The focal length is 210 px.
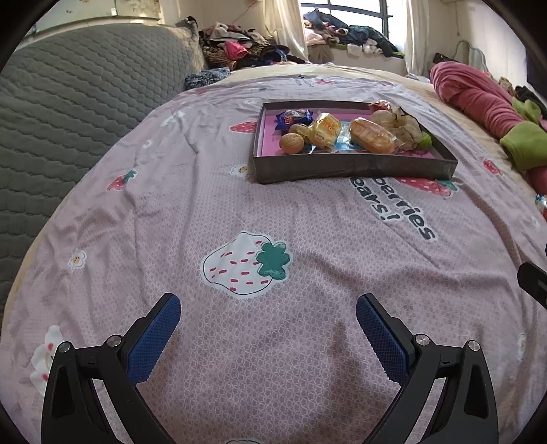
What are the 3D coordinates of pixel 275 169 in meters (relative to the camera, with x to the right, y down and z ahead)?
(0.006, -0.076, 0.242)

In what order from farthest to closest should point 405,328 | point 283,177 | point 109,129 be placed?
point 109,129, point 283,177, point 405,328

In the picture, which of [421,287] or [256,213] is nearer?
[421,287]

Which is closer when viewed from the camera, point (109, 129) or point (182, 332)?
point (182, 332)

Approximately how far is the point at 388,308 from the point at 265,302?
90 mm

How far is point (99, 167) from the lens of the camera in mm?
325

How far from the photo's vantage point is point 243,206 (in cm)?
21.9

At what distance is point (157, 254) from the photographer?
18.0cm

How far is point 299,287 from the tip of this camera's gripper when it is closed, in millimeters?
30

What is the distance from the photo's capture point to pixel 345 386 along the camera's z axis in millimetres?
98

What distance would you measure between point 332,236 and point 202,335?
13.2cm

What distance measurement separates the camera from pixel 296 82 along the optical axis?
582mm

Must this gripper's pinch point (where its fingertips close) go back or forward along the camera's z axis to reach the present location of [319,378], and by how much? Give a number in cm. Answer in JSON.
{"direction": "back", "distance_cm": 2.6}

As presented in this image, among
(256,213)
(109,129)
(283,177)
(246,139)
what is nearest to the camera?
(256,213)

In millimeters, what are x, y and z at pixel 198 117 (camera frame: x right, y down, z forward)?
(-173, -282, 433)

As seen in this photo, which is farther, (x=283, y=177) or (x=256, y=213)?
(x=283, y=177)

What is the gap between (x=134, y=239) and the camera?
7.67 inches

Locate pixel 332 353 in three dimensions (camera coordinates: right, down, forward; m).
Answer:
(0.040, 0.076, 0.115)

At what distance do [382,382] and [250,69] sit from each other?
165.9 cm

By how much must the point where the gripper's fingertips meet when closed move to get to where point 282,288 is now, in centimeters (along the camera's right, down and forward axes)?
(1.0, 0.5, 2.1)

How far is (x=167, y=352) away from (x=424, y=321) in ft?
0.608

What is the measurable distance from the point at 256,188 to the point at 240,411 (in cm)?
21.8

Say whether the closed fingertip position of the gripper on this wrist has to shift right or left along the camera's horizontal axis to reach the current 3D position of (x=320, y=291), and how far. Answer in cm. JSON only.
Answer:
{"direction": "right", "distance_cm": 3.7}

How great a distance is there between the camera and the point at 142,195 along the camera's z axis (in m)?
0.241

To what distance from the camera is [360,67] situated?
1859mm

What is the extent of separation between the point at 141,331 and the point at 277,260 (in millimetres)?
117

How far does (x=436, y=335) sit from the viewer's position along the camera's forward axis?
0.332ft
